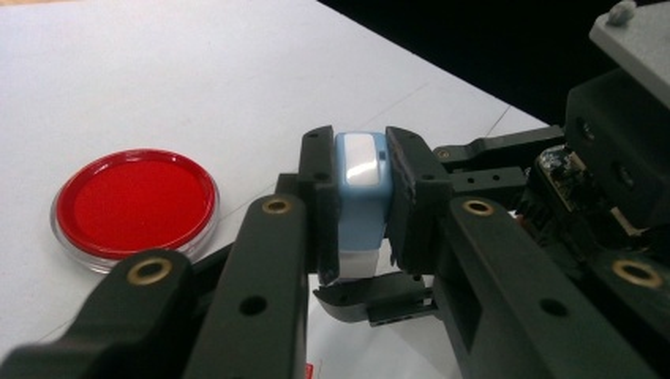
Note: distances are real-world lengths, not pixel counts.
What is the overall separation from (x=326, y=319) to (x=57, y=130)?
207 millimetres

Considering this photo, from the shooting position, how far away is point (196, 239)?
0.18m

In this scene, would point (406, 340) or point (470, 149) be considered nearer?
point (470, 149)

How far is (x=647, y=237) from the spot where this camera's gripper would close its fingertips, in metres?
0.10

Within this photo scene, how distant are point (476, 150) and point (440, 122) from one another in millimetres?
218

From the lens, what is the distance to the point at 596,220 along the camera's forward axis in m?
0.12

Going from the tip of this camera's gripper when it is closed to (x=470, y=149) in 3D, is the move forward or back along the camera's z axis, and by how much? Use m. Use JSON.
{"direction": "forward", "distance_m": 0.041}

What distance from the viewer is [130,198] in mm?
183

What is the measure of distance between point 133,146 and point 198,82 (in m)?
0.09

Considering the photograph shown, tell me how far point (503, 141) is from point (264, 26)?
0.34m

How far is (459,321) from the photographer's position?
2.93 inches

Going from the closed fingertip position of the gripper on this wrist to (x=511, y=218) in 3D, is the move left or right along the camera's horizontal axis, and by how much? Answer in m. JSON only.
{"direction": "right", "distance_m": 0.033}

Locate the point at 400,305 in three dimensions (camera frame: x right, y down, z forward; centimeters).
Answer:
(2.3, 4.2, 12.3)

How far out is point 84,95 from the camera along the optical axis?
24.6 cm

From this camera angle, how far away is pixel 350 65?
1.273 ft

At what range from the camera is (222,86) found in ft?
0.98

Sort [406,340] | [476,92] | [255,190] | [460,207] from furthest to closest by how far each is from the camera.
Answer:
[476,92] > [255,190] > [406,340] > [460,207]

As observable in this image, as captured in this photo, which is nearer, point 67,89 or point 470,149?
point 470,149

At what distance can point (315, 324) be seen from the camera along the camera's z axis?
0.17 meters

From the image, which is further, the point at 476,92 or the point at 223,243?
the point at 476,92

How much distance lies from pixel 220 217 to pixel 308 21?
0.34m

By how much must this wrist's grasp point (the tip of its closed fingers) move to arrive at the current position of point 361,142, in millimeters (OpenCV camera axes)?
(3, -9, -4)

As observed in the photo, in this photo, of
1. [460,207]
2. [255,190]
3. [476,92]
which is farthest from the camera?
[476,92]

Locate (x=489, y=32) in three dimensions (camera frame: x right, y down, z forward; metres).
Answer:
(0.289, -0.297, 0.641)

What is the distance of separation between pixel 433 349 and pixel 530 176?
0.10 meters

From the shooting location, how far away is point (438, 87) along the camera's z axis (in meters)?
0.41

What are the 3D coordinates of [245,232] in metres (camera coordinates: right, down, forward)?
(-0.018, 0.009, 0.069)
